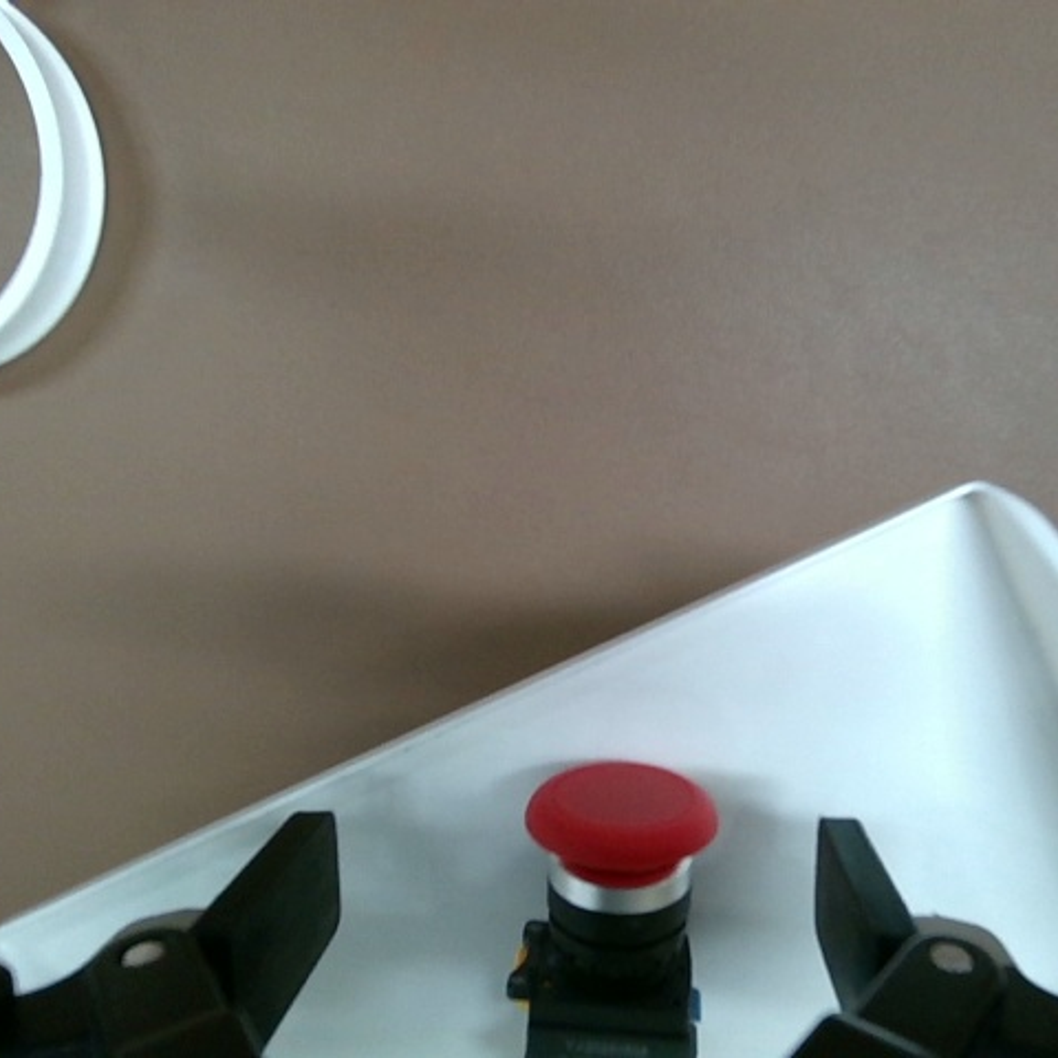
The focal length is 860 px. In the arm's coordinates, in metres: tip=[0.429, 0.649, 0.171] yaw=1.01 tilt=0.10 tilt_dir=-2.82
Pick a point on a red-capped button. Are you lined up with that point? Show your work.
Red-capped button: at (620, 821)
Where the gripper would land: (587, 839)
Offset right in the image ≈ 0.006 m
Offset up in the image ≈ 0.001 m
Image right, in the arm's axes = (cos(yaw), sin(yaw)) = (cos(1.01), sin(1.01)) = (0.532, 0.847)
Image up, in the arm's axes = (-sin(yaw), cos(yaw)) = (-0.847, 0.532)
Move = offset right · image right + offset up · image up = 0.006 · (0.532, 0.847) + 0.001 · (-0.847, 0.532) = (0.002, 0.006) m
New position = tip + move = (0.429, 0.649) + (0.002, 0.006) = (0.431, 0.655) m
Length of the move = √(0.002² + 0.006²) = 0.006 m
Lined up (within 0.02 m)? 0.006 < 0.02, so yes
